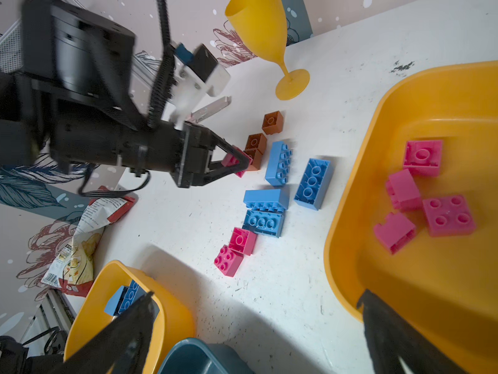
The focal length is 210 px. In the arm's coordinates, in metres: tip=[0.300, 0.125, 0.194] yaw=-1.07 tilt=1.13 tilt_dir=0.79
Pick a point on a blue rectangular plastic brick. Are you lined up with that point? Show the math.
Blue rectangular plastic brick: at (318, 172)
Spot straight below the gripper: (345, 318)
Gap right in the image: about 0.006 m, after correcting for the viewing angle (in raw pixels, the point is left of the landing spot)
Gap up in the image: about 0.168 m
Image right, in the arm's axes = (cos(yaw), sin(yaw)) = (cos(-1.07), sin(-1.07)) = (0.480, -0.877)
Image up, in the arm's axes = (-sin(yaw), cos(yaw)) = (0.877, 0.480)
Move = gap right * image right + gap up * image up = 0.006 * (0.480, -0.877) + 0.168 * (0.877, 0.480) = (0.150, 0.075) m
Goal = tip + move = (0.300, 0.125) + (0.150, 0.075) = (0.450, 0.200) m
Length of the move = sqrt(0.150^2 + 0.075^2) = 0.168 m
Lined up (within 0.02 m)? 0.168 >= 0.02, so no
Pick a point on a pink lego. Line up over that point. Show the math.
Pink lego: at (447, 211)
Spot straight below the gripper: (345, 318)
Gap right in the image: about 0.117 m
Gap up in the image: about 0.076 m
Image right, in the arm's axes = (cos(yaw), sin(yaw)) = (cos(-1.07), sin(-1.07)) = (0.480, -0.877)
Image up, in the arm's axes = (-sin(yaw), cos(yaw)) = (0.877, 0.480)
Move = gap right * image right + gap up * image up = 0.117 * (0.480, -0.877) + 0.076 * (0.877, 0.480) = (0.123, -0.066) m
Goal = tip + move = (0.300, 0.125) + (0.123, -0.066) = (0.423, 0.059) m
Length of the move = sqrt(0.123^2 + (-0.066)^2) = 0.140 m
Lined up before moving (within 0.02 m)? 0.140 >= 0.02, so no
